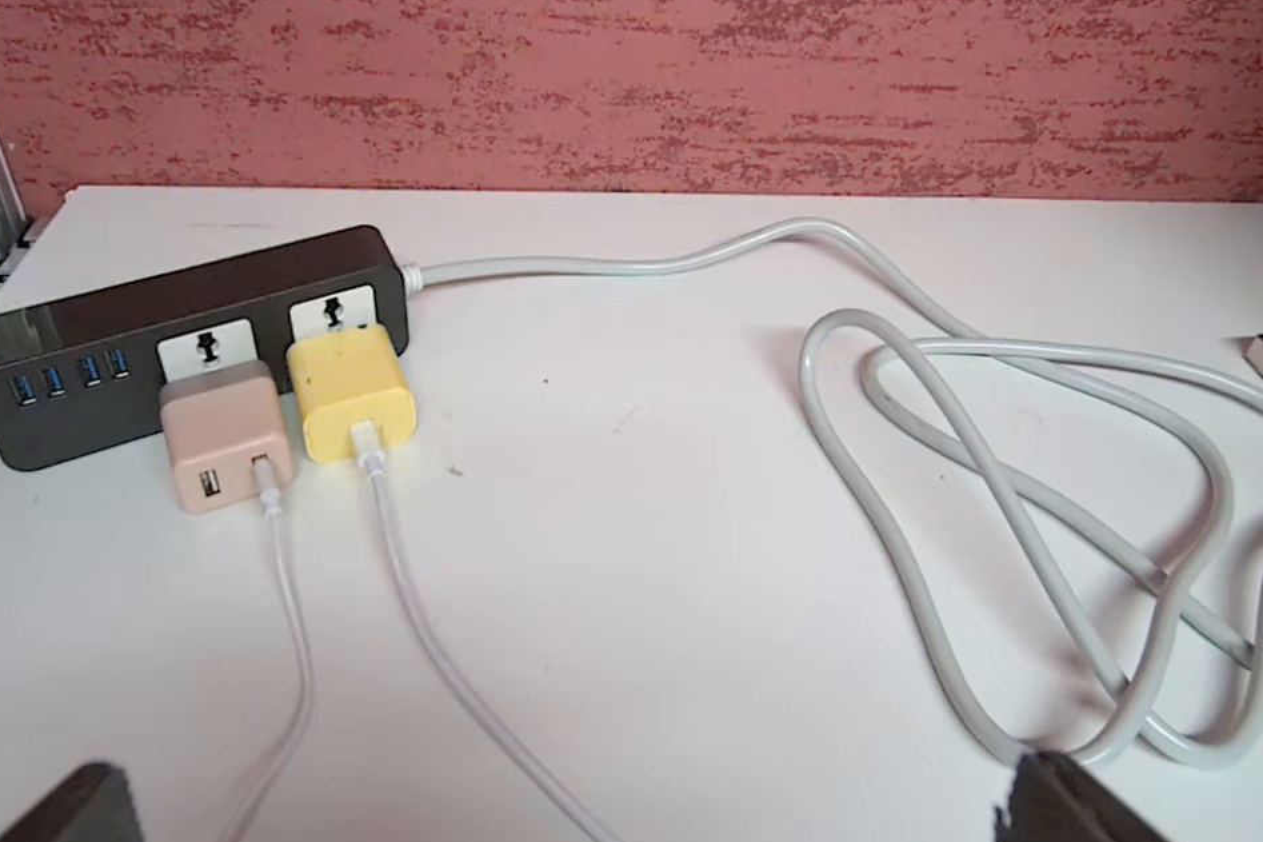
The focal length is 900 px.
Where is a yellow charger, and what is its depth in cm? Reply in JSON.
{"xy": [344, 366], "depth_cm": 35.0}
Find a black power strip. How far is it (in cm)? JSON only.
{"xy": [78, 359], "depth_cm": 32.4}
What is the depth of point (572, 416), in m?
0.37
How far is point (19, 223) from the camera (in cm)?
50.0
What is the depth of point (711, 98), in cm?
47.8
